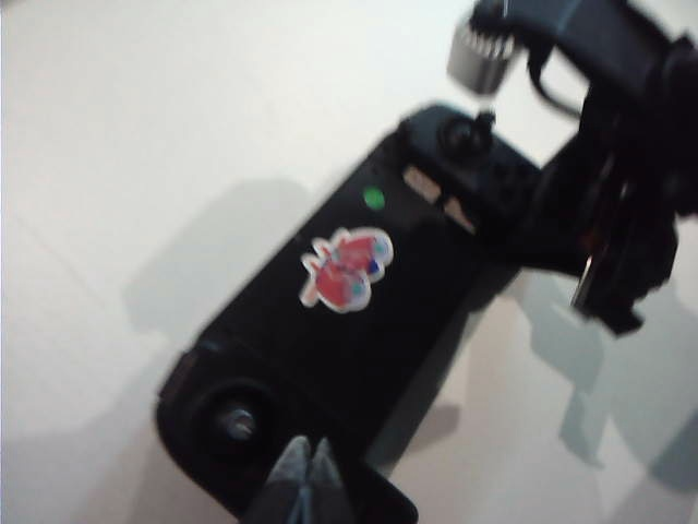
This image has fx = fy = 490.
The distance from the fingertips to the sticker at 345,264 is five inches.
